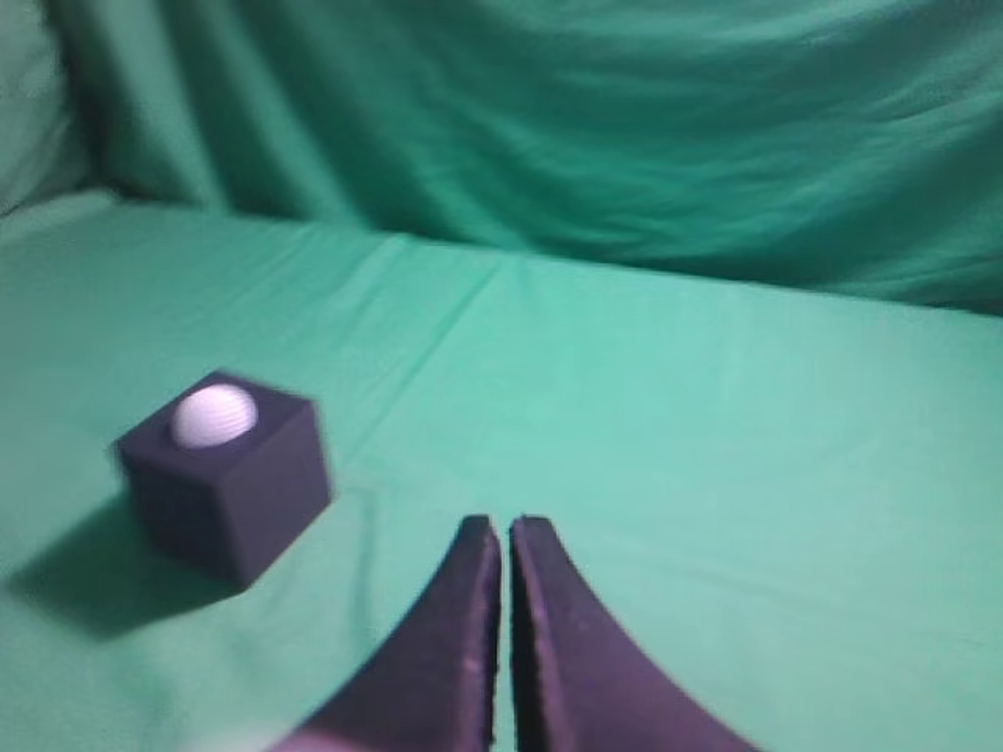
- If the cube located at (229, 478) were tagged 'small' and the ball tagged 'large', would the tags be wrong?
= yes
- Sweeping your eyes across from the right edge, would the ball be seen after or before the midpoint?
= after
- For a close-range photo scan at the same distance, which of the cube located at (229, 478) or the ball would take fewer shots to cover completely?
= the ball
